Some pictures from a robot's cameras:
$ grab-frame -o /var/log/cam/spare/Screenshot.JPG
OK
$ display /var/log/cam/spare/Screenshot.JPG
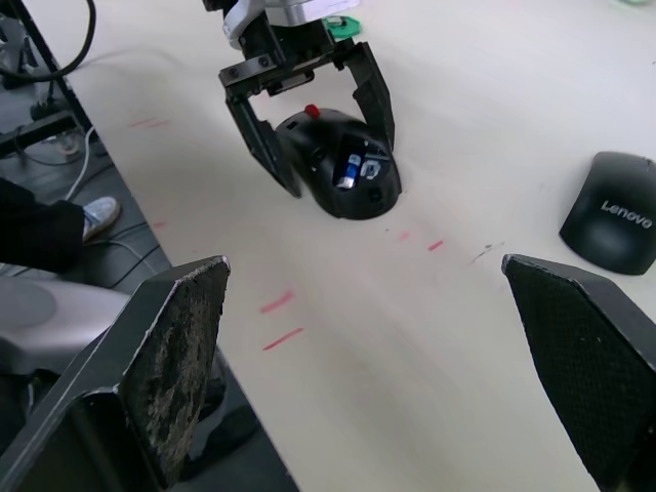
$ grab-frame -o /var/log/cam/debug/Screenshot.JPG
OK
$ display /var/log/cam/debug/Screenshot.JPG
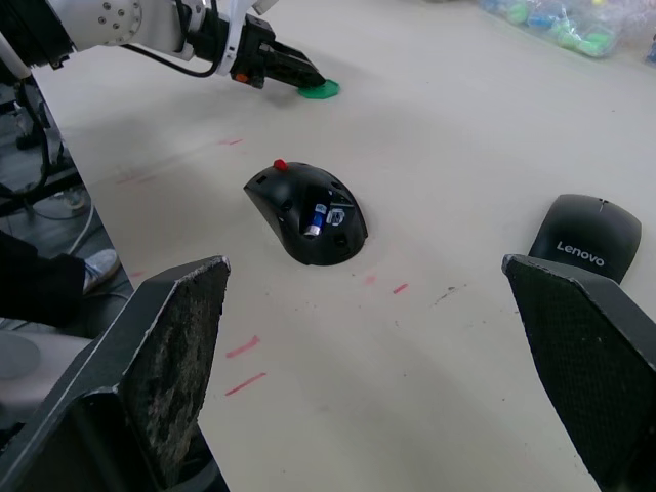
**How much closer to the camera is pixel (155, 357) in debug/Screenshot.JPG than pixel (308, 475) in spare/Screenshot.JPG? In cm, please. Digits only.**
10.4

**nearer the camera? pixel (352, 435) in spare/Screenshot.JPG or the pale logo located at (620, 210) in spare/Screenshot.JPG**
pixel (352, 435) in spare/Screenshot.JPG

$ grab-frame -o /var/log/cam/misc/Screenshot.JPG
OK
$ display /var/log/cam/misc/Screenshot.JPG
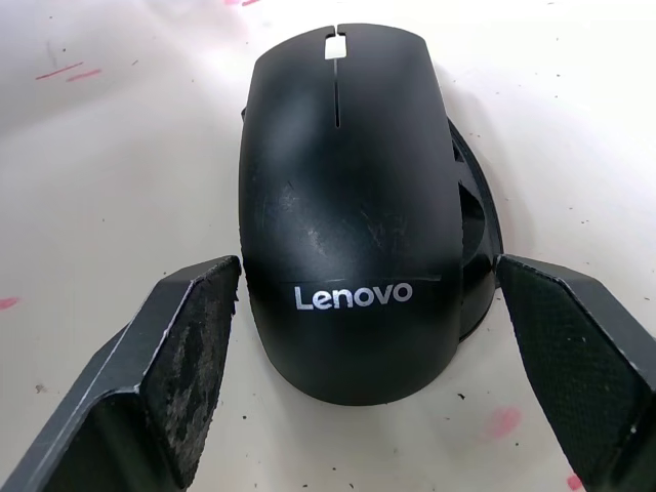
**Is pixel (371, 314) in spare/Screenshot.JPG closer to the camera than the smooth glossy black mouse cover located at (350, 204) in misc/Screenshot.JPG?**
no

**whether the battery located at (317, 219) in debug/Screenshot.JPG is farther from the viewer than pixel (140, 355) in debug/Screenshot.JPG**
yes

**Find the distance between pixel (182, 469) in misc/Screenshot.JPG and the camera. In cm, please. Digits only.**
6.3

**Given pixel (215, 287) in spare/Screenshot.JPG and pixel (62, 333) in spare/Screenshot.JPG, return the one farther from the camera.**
pixel (62, 333) in spare/Screenshot.JPG

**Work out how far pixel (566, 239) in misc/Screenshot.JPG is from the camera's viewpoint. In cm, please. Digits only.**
11.4

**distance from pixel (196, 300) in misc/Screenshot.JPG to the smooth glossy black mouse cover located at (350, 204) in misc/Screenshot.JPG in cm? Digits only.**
4.1

